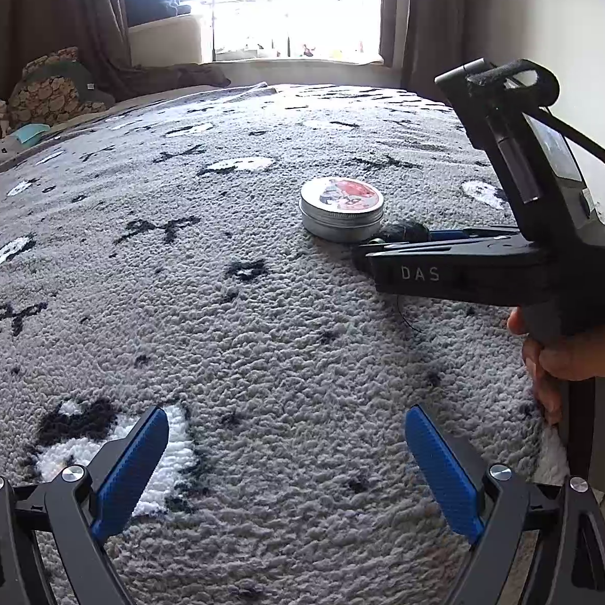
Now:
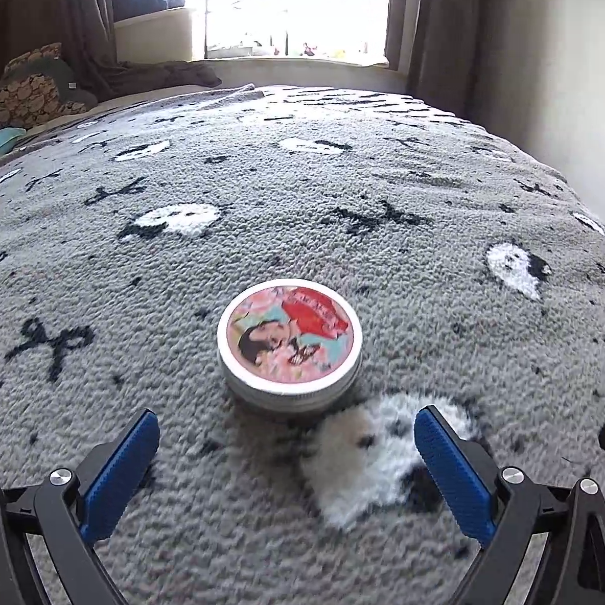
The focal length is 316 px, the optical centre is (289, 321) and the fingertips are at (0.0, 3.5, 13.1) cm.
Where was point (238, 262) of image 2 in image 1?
[296, 182]
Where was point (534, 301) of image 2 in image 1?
[498, 209]
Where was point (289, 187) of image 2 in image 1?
[319, 148]
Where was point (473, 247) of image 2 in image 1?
[451, 180]
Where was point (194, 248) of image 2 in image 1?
[262, 176]
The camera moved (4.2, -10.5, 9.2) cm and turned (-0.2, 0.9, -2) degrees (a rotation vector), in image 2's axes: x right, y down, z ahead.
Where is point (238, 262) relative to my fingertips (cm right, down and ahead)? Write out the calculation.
Match in image 1: (296, 182)
Lens distortion: too large to triangulate
Estimated depth ~ 21.4 cm
Right of the camera = (x - centre x) * depth / focal length = (238 - 289) * 21.4 / 316 = -3.5 cm
Down from the camera = (y - centre y) * depth / focal length = (262 - 321) * 21.4 / 316 = -4.0 cm
Offset = (right, down, depth) - fingertips = (-3.5, -4.0, 21.4) - (0.0, 3.5, 13.1) = (-3.5, -7.5, 8.3) cm
If I closed now, would that point be between the fingertips? no
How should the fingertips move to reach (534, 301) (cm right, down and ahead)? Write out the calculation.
Match in image 1: (498, 209)
Lens distortion: too large to triangulate
Estimated depth ~ 19.9 cm
Right of the camera ~ 20.0 cm
Down from the camera ~ -1.7 cm
Offset = (right, down, depth) - fingertips = (20.0, -1.7, 19.9) - (0.0, 3.5, 13.1) = (20.0, -5.2, 6.8) cm
If I closed now, would that point be between the fingertips? no
